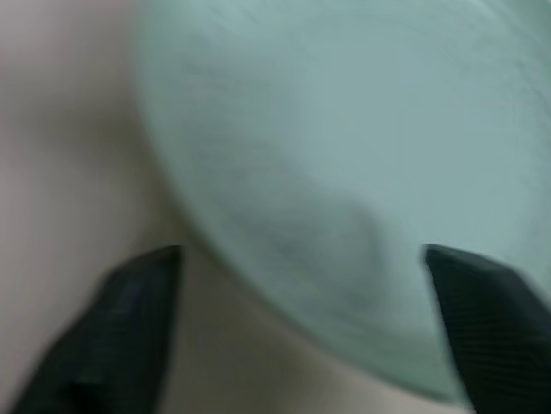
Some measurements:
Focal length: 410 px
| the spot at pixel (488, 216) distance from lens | 15.2 centimetres |
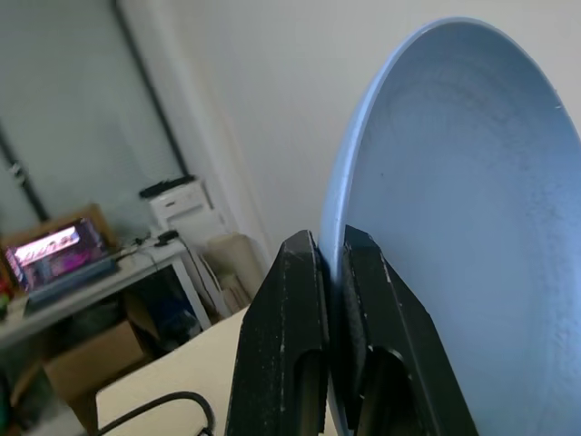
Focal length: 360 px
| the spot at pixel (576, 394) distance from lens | 15.3 centimetres |
